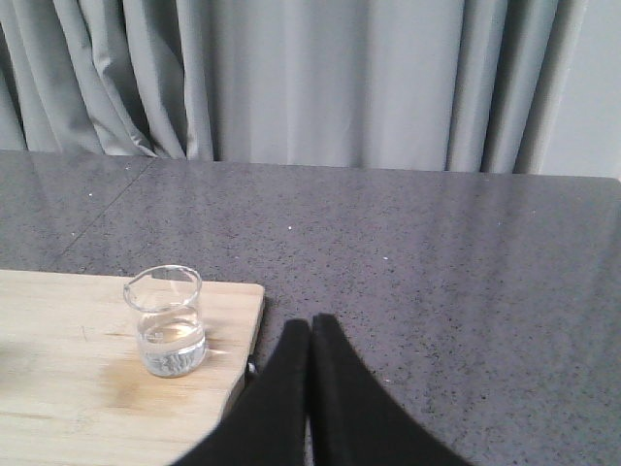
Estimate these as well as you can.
Q: fingertip offset to the wooden board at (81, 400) in gripper frame, in centimetres?
14.7 cm to the left, 14.2 cm down, 15.0 cm forward
